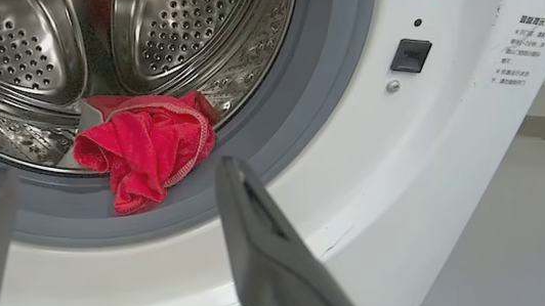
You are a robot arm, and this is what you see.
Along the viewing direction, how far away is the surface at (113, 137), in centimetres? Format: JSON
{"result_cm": 33.9}

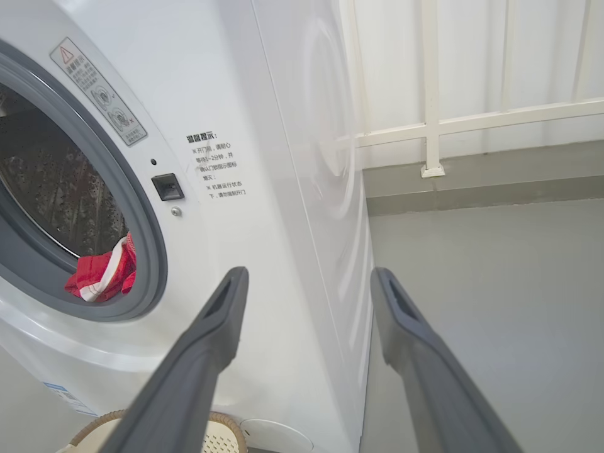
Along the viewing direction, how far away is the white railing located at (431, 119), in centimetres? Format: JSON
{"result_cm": 84.8}

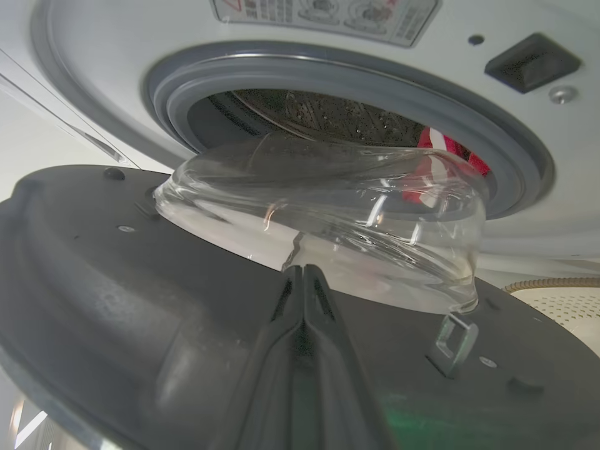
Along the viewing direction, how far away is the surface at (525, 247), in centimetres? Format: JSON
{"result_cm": 32.8}

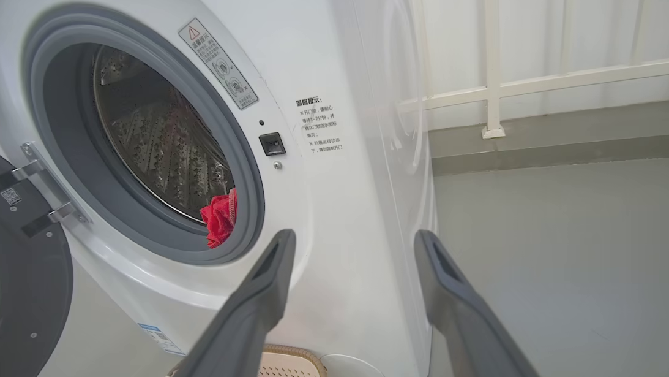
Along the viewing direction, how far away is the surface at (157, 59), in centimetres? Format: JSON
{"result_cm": 26.5}

